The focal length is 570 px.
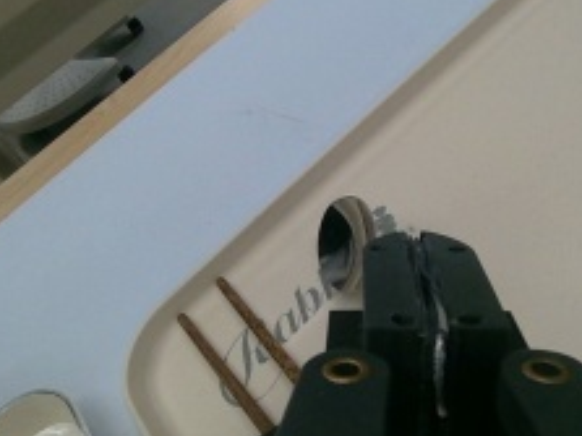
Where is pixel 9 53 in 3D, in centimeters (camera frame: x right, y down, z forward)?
(-60.9, -35.7, 133.1)

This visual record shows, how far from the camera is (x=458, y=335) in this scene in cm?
7.5

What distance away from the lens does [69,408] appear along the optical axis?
239mm

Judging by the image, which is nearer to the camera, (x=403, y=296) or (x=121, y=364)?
(x=403, y=296)

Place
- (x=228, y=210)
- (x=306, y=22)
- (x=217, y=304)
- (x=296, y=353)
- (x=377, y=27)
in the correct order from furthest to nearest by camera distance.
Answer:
(x=306, y=22)
(x=377, y=27)
(x=228, y=210)
(x=217, y=304)
(x=296, y=353)

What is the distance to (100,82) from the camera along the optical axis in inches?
71.13

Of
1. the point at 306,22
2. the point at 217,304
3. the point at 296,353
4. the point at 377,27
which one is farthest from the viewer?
the point at 306,22

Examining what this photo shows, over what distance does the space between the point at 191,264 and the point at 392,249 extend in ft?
0.629

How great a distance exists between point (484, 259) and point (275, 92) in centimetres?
18.4

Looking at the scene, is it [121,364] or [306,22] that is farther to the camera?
[306,22]

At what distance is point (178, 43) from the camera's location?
501mm

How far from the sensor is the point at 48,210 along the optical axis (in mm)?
376

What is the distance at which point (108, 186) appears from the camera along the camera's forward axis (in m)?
0.362

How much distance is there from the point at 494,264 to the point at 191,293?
13.2cm

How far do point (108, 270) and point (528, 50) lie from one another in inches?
9.46

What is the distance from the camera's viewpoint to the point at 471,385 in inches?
2.99

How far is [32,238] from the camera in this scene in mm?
362

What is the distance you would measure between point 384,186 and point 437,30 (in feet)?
0.381

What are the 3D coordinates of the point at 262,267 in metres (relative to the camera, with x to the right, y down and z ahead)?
(-0.012, 0.022, 0.256)

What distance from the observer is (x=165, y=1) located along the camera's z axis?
2.160 meters

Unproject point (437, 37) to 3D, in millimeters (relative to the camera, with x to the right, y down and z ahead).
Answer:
(81, -99, 309)

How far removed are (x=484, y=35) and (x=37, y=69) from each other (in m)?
1.304

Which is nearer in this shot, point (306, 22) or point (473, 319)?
point (473, 319)
